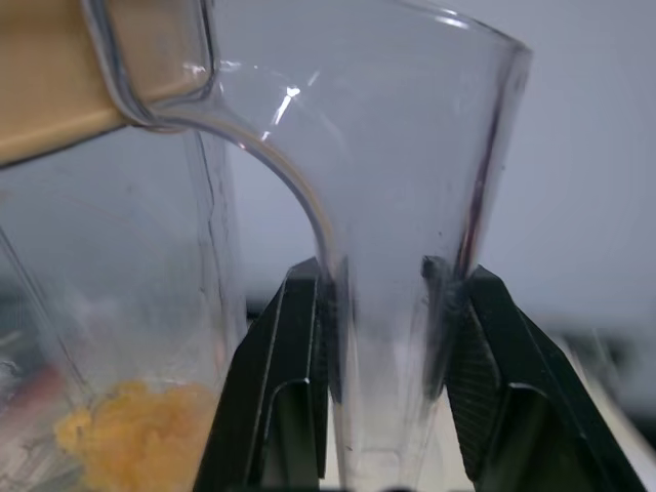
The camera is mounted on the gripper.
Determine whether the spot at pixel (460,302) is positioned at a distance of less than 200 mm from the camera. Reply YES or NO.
YES
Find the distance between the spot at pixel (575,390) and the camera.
61 mm
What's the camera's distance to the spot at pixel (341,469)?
96 mm
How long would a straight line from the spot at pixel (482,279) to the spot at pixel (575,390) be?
23 mm
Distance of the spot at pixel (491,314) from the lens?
70 mm
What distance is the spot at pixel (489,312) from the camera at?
70 mm
